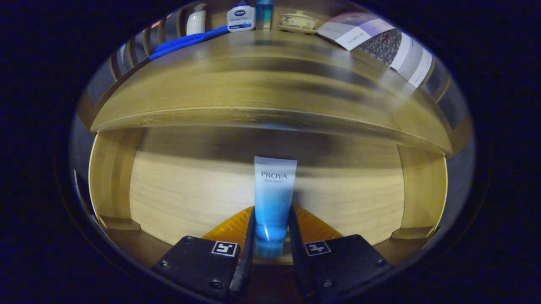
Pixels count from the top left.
**Question:** The blue tube at [273, 202] — depth, in centimetres?
**Answer:** 11.4

**Question:** How far is the point at [286, 156] from where the picture was taken, in centimetres?
**Answer:** 16.1

**Question:** Checking: how far is the point at [192, 206] from my camera right now, in centimetres?
**Answer:** 12.8

